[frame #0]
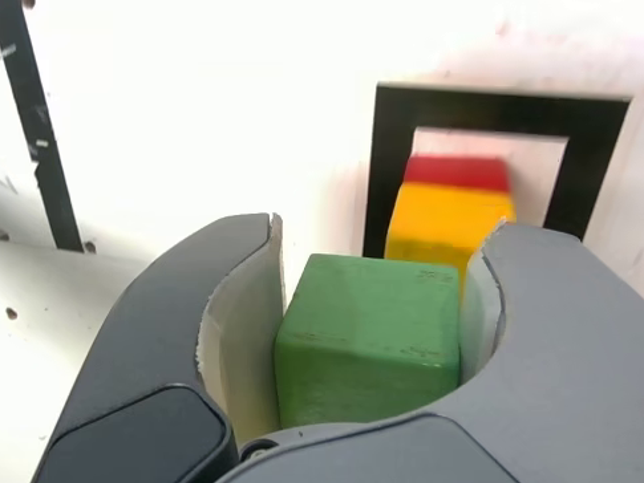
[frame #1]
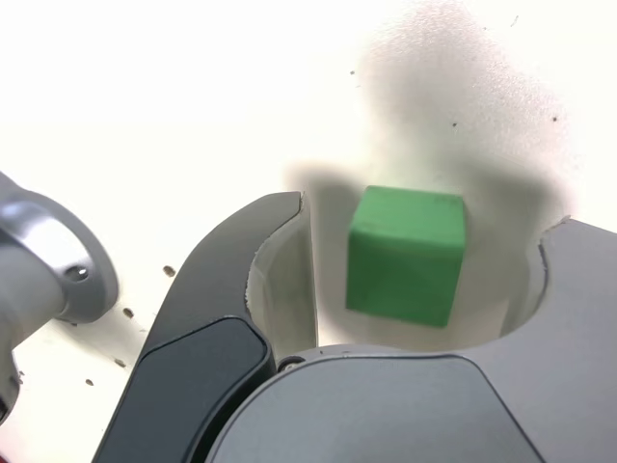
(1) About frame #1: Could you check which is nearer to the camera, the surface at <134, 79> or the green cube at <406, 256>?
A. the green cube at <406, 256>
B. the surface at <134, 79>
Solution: A
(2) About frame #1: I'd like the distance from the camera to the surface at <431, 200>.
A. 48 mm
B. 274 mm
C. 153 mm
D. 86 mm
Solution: C
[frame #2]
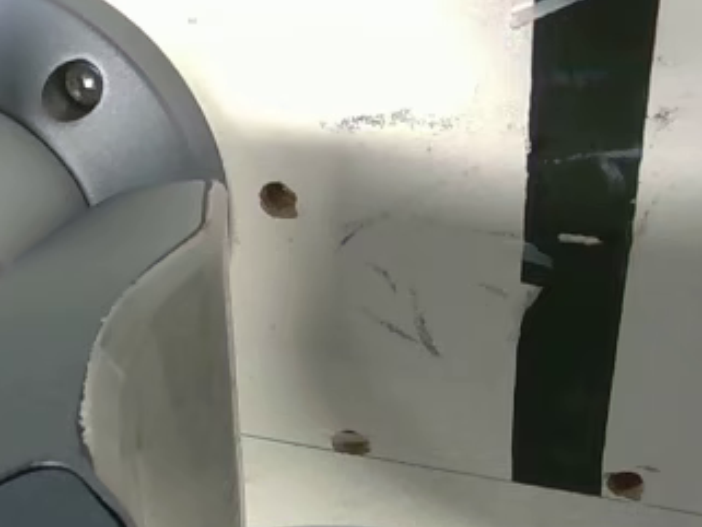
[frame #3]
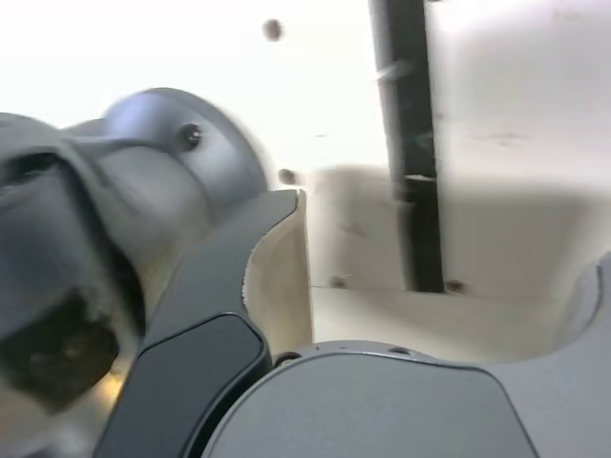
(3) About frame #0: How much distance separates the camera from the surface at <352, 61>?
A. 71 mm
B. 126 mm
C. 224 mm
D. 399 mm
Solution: C
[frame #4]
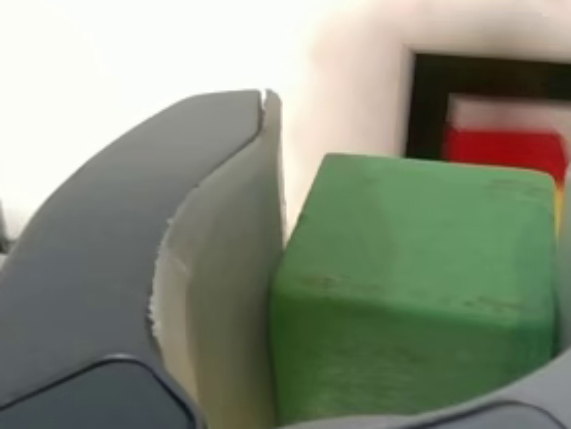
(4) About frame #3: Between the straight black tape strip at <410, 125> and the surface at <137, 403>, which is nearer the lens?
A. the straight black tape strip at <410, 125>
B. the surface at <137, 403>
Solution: B
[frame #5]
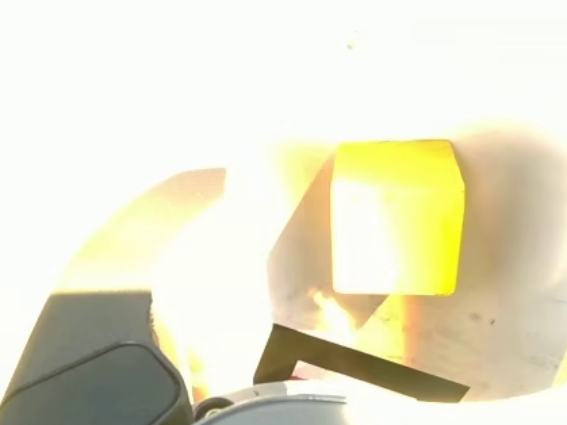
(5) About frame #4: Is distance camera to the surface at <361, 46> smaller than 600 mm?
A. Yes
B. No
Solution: A
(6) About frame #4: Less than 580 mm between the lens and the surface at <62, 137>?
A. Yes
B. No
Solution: A
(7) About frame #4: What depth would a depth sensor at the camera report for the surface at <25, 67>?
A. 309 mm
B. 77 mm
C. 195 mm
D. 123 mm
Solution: A
